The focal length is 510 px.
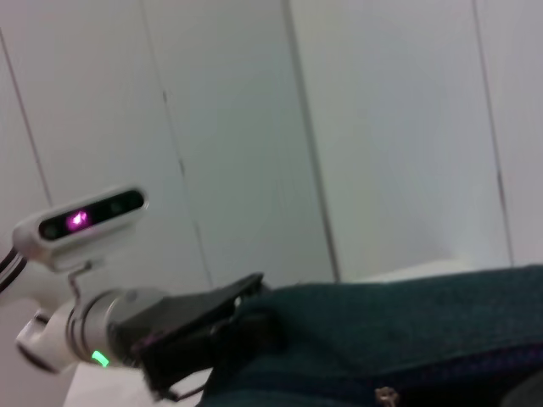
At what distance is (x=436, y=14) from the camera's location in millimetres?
649

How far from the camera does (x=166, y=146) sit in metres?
1.206

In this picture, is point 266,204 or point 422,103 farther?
point 266,204

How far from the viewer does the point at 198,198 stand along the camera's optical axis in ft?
4.046

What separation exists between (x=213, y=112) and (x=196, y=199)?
0.212 meters

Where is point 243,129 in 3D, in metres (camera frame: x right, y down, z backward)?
(-0.080, -0.183, -1.225)

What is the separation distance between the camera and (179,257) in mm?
1250

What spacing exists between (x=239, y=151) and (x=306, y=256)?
31.4 cm

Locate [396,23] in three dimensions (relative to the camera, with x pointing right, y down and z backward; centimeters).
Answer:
(17.2, -26.4, -74.8)

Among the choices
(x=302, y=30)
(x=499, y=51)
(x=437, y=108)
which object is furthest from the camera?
(x=302, y=30)

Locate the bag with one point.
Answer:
[406,331]

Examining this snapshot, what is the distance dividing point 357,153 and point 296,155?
0.890ft

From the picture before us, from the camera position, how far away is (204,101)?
1.204 m

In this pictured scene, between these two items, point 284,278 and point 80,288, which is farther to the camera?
point 284,278

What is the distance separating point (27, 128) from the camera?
1.159 meters

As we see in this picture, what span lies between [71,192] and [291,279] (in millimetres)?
564

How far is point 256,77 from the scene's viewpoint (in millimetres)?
1213

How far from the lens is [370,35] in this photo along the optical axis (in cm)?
83.4
